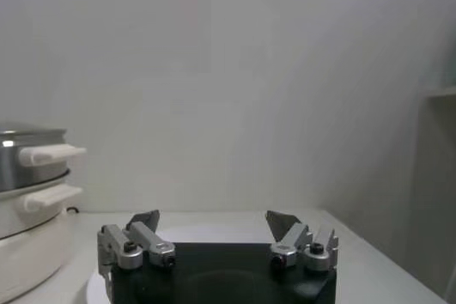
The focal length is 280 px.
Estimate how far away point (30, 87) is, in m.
0.710
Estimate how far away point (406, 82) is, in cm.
68.7
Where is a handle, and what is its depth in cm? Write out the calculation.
Location: (47, 155)
Edges: (19, 157), (86, 151)
Size in the image = sqrt((86 - 19)**2 + (157 - 151)**2) = 67 px
Real size ~ 9.2 cm
Distance from the camera = focal length * real size / size in the image = 280 * 9.2 / 67 = 38.4 cm
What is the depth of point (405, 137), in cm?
70.7
